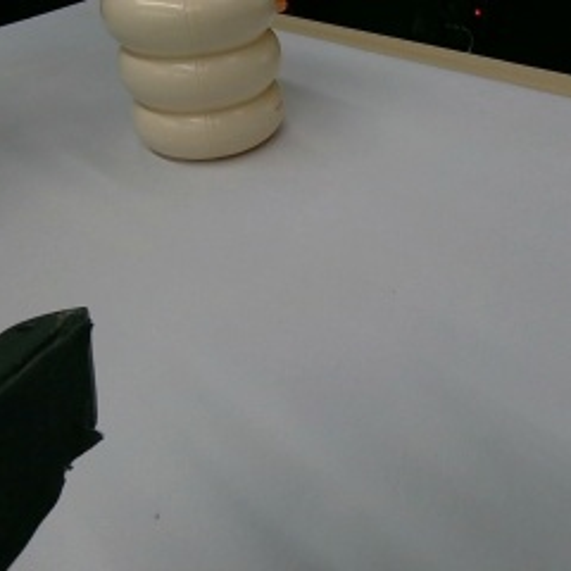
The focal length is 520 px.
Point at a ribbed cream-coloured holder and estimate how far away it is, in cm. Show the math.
Position in the image: (198, 44)
Edge pixels: (124, 79), (274, 79)
Size in pixels = 274 - 124 = 150 px
Physical size ~ 8.9 cm
Depth = focal length * physical size / size in pixels = 520 * 8.9 / 150 = 30.9 cm
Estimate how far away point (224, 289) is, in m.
0.245
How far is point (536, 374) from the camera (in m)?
0.197
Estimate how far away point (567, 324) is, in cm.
21.3
